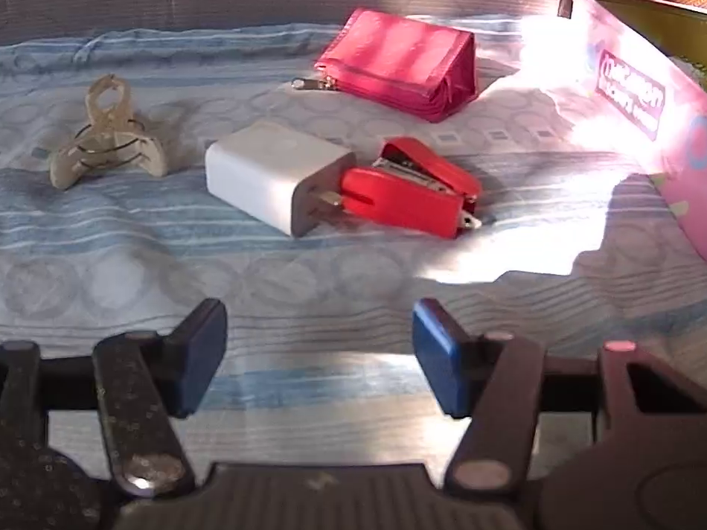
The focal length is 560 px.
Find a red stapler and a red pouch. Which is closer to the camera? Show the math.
Red stapler: pixel (413, 188), depth ≈ 22.6 cm
Red pouch: pixel (413, 67), depth ≈ 33.3 cm
Depths: 22.6 < 33.3
Answer: red stapler
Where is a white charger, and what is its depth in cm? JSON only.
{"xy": [273, 171], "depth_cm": 22.3}
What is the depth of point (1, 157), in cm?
26.5
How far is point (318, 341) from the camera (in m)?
0.178
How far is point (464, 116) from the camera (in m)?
0.329
